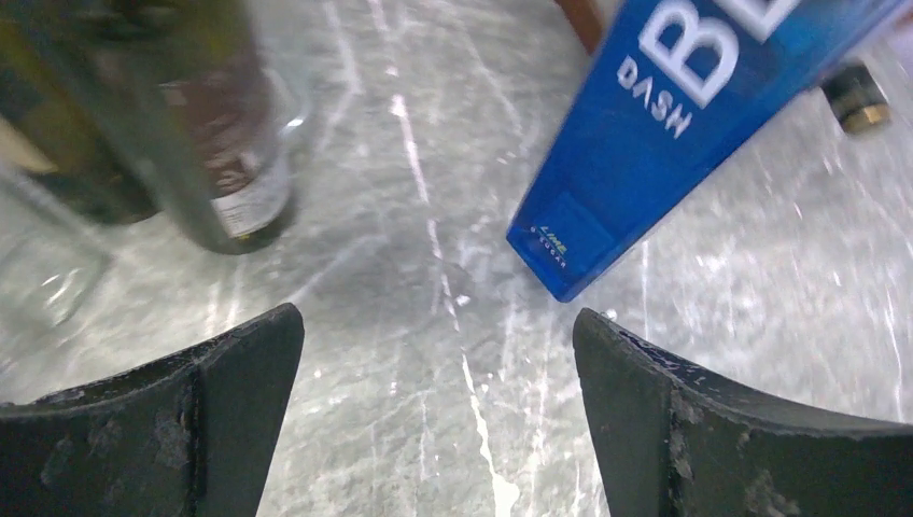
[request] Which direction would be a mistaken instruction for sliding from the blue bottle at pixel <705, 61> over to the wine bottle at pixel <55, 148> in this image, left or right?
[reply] right
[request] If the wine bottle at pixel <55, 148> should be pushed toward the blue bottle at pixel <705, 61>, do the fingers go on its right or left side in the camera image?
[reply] left
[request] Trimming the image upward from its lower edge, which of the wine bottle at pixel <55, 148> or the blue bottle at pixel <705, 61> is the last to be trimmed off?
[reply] the blue bottle
